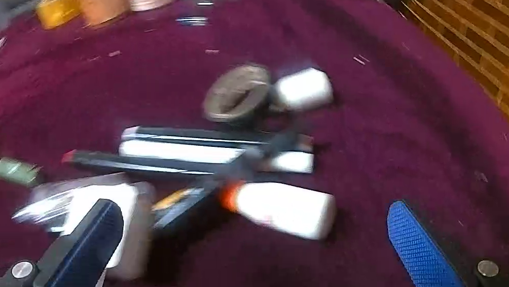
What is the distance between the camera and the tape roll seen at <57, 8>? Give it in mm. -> 498 mm
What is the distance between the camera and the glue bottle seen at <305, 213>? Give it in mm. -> 158 mm
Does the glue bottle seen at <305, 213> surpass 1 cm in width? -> yes
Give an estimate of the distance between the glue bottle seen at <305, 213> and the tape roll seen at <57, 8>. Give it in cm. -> 58.0 cm
